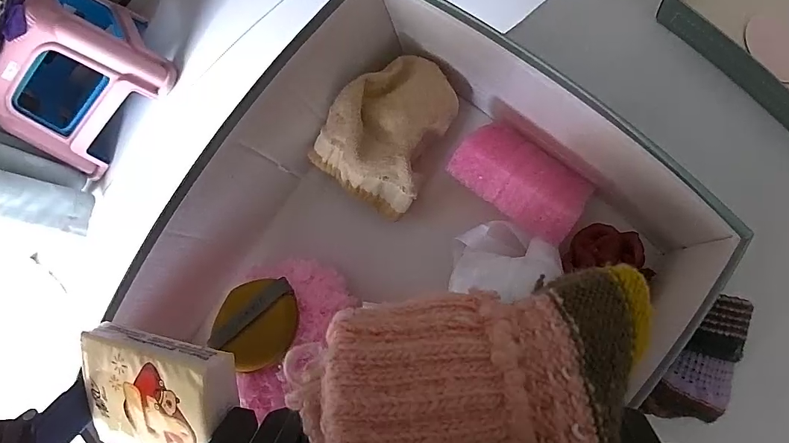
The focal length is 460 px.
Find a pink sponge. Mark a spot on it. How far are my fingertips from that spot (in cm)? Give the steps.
Where the fingertips would meet: pixel (458, 380), depth ≈ 12.9 cm
Pink sponge: pixel (496, 162), depth ≈ 21.3 cm
Ahead = object depth − fingertip depth = 21.3 − 12.9 = 8.4 cm
Right of the fingertips ≈ 1.9 cm
Down from the fingertips ≈ -7.9 cm
Total distance = √(ahead² + right² + down²) = √(8.4² + 1.9² + (-7.9)²) = 11.7 cm
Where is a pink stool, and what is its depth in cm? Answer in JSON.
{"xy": [102, 62], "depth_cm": 70.9}
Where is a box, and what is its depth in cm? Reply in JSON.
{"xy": [251, 203], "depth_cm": 23.1}
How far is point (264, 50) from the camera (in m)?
0.887
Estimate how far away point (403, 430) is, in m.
0.079
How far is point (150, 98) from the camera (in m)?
0.919
